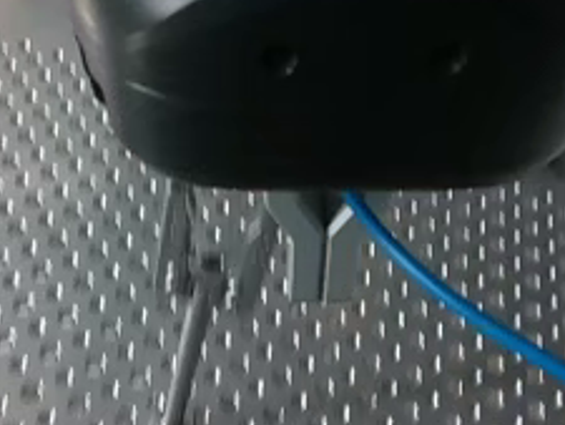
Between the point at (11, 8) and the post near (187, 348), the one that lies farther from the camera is the point at (11, 8).
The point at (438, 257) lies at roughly 16.1 in from the camera.
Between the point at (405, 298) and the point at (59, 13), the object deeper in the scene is the point at (59, 13).
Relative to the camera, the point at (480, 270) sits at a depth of 16.1 in.
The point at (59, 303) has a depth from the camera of 13.5 in.
